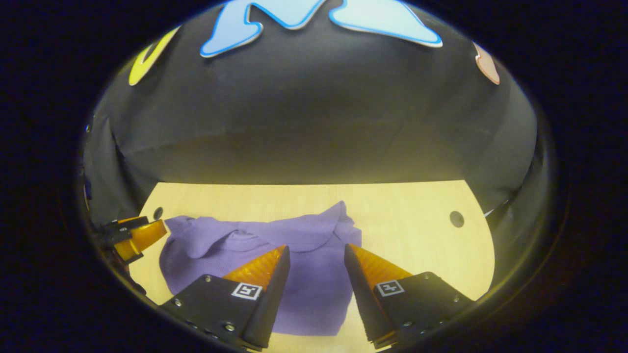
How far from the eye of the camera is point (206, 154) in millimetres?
319

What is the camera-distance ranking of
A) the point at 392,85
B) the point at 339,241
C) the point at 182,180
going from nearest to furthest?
the point at 392,85
the point at 339,241
the point at 182,180

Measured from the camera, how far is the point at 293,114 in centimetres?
23.3

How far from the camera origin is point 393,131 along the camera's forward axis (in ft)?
0.803

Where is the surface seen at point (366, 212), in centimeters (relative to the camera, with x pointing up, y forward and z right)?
(-7.9, 32.3, 11.3)

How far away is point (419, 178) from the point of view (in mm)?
358

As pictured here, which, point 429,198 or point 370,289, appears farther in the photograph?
point 429,198

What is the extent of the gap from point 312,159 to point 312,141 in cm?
5.2

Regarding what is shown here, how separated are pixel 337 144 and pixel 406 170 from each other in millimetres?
191

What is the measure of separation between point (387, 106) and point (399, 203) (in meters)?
0.249

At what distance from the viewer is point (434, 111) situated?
0.193 m

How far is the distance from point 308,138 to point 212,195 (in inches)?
13.26

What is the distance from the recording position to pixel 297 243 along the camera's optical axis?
24.5 centimetres

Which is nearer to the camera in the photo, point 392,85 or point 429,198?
point 392,85

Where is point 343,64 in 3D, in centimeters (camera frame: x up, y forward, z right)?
(17.7, 15.5, 3.8)

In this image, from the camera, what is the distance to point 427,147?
0.871 feet

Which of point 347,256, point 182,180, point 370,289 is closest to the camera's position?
point 370,289

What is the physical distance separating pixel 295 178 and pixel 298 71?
276mm

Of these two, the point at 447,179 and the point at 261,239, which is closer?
the point at 261,239

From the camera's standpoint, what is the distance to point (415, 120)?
0.218 m

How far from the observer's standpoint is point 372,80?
171 millimetres

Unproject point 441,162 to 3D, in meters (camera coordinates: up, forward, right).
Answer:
(0.051, 0.297, 0.317)

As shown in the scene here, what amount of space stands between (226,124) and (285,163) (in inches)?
6.30
